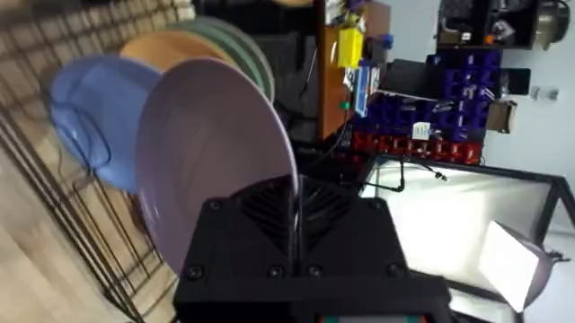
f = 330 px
Prompt: How far off is point (469,50) from whoever took this picture? Reply in plain English.
Response: Seen from the camera, point (469,50) lies at a depth of 10.2ft.

Prompt: the camera and point (516,80) more than 4ft apart? (yes/no)
Response: Yes

Prompt: Point (409,171) or point (399,289): which one is farther away from the camera? Reply in plain English.
Response: In terms of distance to the camera, between point (409,171) and point (399,289) the larger belongs to point (409,171).

Prompt: I want to know how far point (296,92) is from the camera. Reply in plain English.
Response: Point (296,92) appears at a camera distance of 10.0ft.

Prompt: Work out how far point (552,65) is from the camera's viewpoint. Reply in plain English.
Response: The distance between the lens and point (552,65) is 10.2ft.

Prompt: Work out how far point (285,100) is from the camera's viewpoint. Reply in plain English.
Response: The camera is separated from point (285,100) by 9.4ft.

